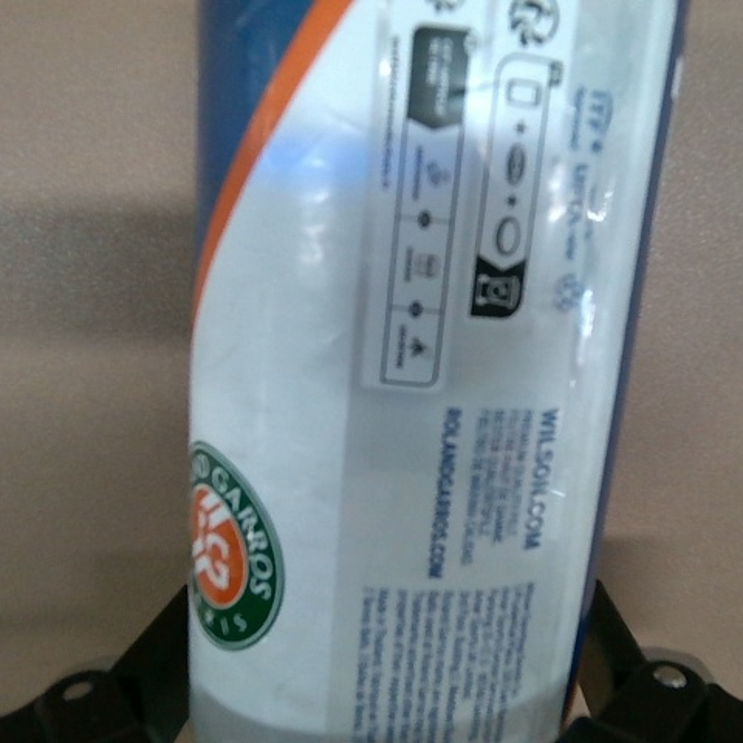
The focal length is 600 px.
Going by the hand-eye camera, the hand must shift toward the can up.
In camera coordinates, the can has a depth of 7.2 cm.
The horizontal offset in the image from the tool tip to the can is 0.9 cm to the right.
